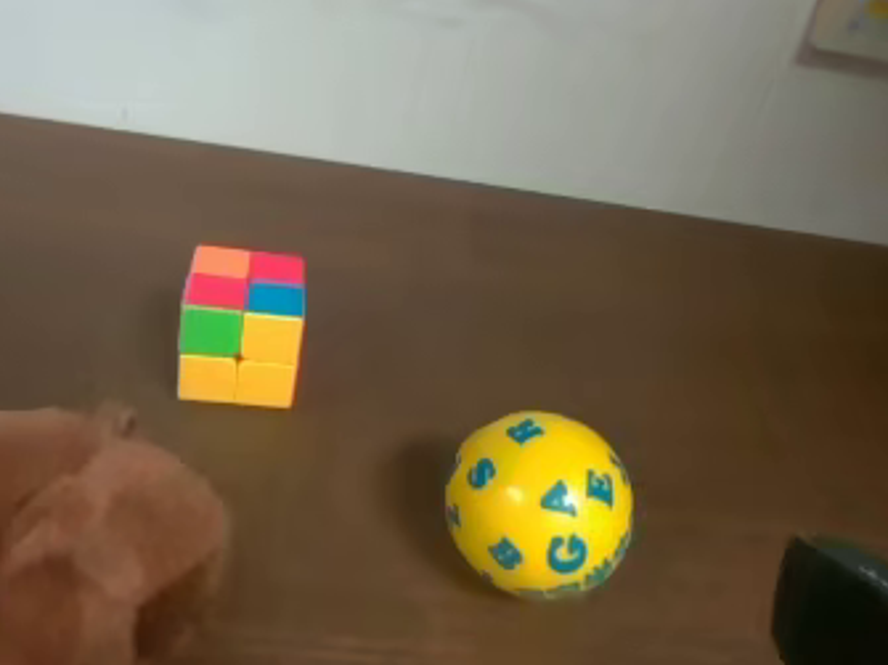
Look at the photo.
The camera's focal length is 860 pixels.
Prompt: From the wrist camera's view, which side of the toy faces away from the gripper: left or right?
Response: left

Prompt: If the image were rotated a full 360 degrees, which side would the toy be on, right or left?
Response: left

Prompt: Which fits the blank to make this true, closer to or farther from: 'the multicoloured puzzle cube @ x=242, y=303 is ___ the camera than the toy'?
Response: farther from

Prompt: If the toy and the multicoloured puzzle cube @ x=242, y=303 swapped places, would the toy end up closer to the camera than it is now?
Response: no

Prompt: From the camera's view, to which side is the gripper displaced from the ball, left or right?
Response: left

Prompt: If the ball slid into the multicoloured puzzle cube @ x=242, y=303, which way would the multicoloured puzzle cube @ x=242, y=303 get knocked from the camera's view, left or right?
Response: left

